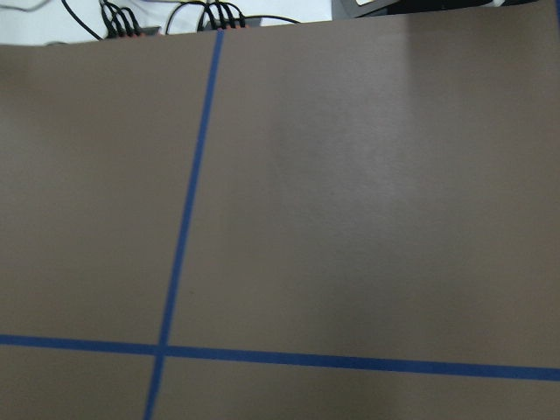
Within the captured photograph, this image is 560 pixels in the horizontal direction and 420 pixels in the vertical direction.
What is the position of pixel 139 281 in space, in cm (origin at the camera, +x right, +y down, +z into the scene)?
(-14.6, 7.6, 42.0)

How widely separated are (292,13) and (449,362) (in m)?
0.539

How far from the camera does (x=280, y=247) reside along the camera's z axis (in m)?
0.408

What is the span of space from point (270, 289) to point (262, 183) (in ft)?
0.376

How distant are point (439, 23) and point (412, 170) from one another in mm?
195

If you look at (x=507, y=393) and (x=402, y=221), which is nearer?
(x=507, y=393)

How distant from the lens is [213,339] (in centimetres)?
38.7

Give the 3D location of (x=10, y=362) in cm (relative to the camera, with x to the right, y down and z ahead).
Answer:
(-27.5, 15.8, 41.0)

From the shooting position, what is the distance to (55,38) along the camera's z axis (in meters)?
0.717

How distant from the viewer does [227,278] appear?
1.331ft

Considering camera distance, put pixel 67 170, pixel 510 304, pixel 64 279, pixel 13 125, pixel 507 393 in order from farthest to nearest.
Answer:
pixel 13 125
pixel 67 170
pixel 64 279
pixel 510 304
pixel 507 393

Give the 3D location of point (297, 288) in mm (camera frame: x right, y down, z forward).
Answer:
(16, 77, 392)

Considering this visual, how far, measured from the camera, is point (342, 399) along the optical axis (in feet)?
1.154

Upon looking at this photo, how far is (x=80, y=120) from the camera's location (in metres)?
0.507

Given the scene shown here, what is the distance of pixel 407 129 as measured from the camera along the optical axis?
43.2 centimetres

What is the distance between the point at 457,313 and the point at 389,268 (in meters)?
0.070

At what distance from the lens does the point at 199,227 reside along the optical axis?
0.430 metres

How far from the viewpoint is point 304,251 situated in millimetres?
403

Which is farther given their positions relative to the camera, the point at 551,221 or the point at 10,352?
the point at 10,352

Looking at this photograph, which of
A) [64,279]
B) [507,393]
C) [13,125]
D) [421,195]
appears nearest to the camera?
[507,393]

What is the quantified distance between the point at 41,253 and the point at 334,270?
32.4cm

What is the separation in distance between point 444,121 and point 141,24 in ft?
1.762
